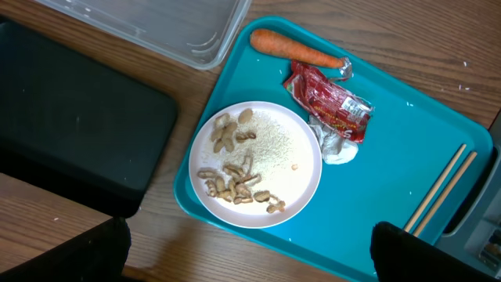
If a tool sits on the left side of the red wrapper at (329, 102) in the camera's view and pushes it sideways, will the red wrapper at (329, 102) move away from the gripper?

Yes

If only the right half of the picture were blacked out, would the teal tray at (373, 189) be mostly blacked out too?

Yes

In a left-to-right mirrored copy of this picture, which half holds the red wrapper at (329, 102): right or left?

Left

